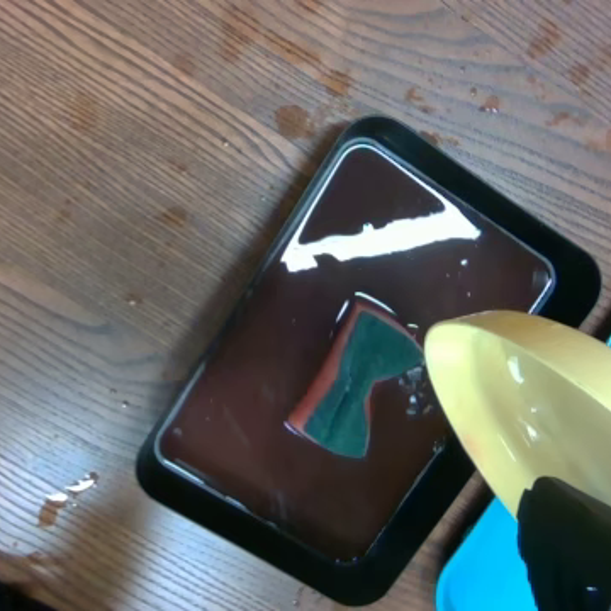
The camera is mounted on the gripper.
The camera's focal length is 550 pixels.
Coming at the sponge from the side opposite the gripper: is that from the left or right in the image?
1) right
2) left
1

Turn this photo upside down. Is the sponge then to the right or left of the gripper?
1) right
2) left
2

